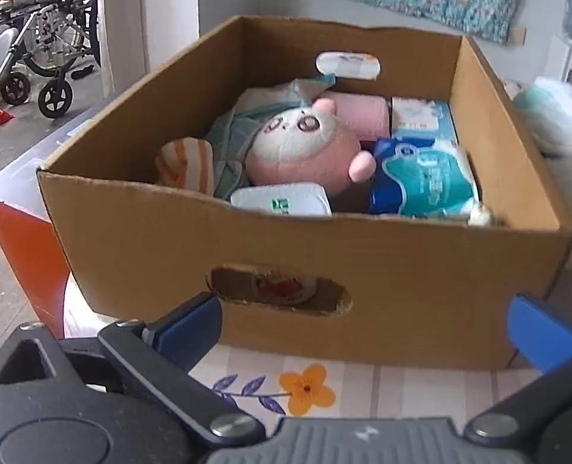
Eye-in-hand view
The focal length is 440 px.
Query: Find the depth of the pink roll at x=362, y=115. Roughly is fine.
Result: 48 cm.
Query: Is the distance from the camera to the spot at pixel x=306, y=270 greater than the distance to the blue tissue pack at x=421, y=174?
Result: Nope.
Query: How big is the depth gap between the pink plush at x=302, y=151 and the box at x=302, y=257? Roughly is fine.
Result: 12 cm.
